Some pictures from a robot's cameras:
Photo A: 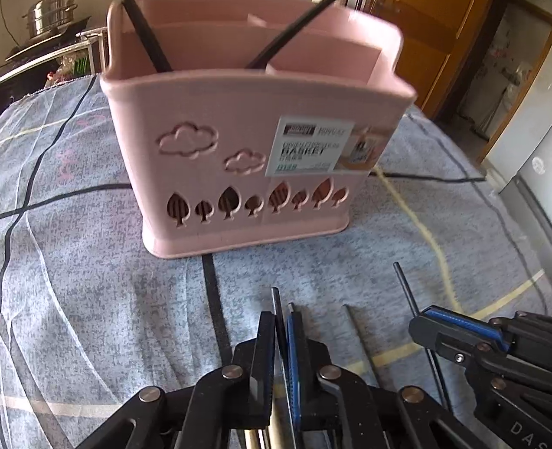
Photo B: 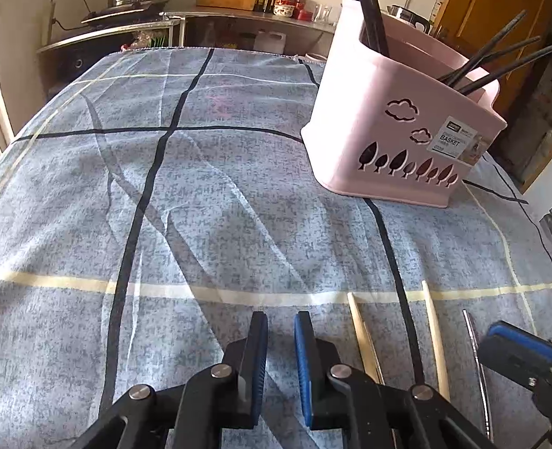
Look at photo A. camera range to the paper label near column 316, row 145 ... 12.5cm.
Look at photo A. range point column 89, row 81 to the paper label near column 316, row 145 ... 41.2cm.
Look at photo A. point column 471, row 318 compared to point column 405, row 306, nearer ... Point column 471, row 318.
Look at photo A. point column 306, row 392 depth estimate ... 6.9cm.
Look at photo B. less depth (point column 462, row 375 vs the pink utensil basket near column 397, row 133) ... Point column 462, row 375.
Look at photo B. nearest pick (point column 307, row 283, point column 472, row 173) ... Point column 307, row 283.
